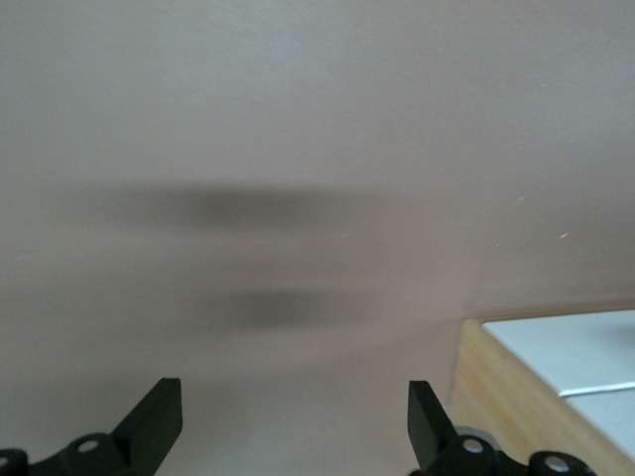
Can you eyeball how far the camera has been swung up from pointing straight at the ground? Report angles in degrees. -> 20
